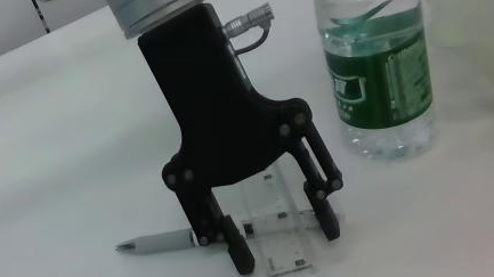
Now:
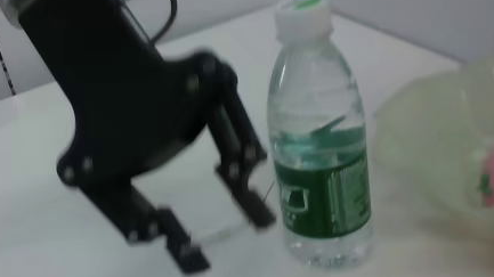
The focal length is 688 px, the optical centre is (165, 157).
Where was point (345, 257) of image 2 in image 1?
[407, 146]
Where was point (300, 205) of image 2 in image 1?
[357, 96]
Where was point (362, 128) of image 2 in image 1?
[418, 8]
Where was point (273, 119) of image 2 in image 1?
[321, 7]
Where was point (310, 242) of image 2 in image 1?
[370, 134]
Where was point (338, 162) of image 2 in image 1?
[394, 45]
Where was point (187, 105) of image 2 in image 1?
moved
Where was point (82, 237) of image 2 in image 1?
[134, 158]
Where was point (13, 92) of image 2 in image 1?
[47, 29]
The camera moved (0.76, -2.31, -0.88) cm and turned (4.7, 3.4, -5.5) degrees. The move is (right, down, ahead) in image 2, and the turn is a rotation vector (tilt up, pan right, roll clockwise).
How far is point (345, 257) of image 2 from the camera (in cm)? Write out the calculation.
Same point in image 1: (407, 146)
Lens distortion: small
Without the rotation = (407, 146) rotated by (-4.7, -3.4, 5.5) degrees = (360, 223)
Shift in y = 223 − 257 = -34 px
Pixels from centre = 223 − 157 = 66 px
Depth = (focal length × move down − pixels from centre × move ahead) / shift = (688 × (-2.31) − 66 × (-0.88)) / (-34) = (-1589.28 − (-58.08)) / (-34) = -1531.2 / (-34) = 45.0 cm
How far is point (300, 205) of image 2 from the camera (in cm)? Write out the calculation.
Same point in image 1: (357, 96)
Lens distortion: small
Without the rotation = (357, 96) rotated by (-4.7, -3.4, 5.5) degrees = (315, 169)
Shift in y = 169 − 205 = -36 px
Pixels from centre = 169 − 157 = 12 px
Depth = (focal length × move down − pixels from centre × move ahead) / shift = (688 × (-2.31) − 12 × (-0.88)) / (-36) = (-1589.28 − (-10.56)) / (-36) = -1578.72 / (-36) = 43.9 cm
